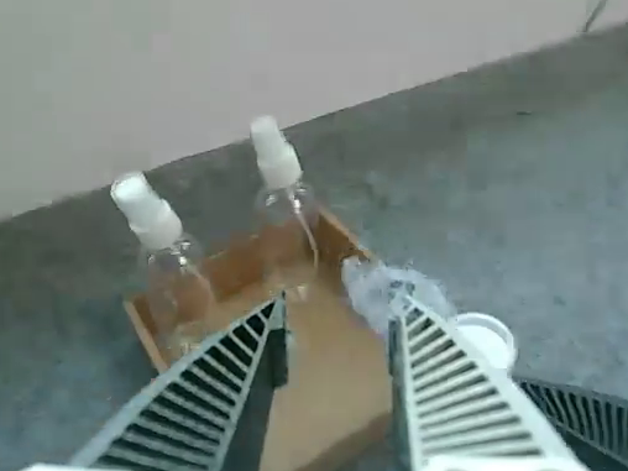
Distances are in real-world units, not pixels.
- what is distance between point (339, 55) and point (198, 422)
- roughly 47.4 cm
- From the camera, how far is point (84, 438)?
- Looks like 33.7 cm.
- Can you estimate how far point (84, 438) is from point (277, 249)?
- Approximately 16.4 cm.
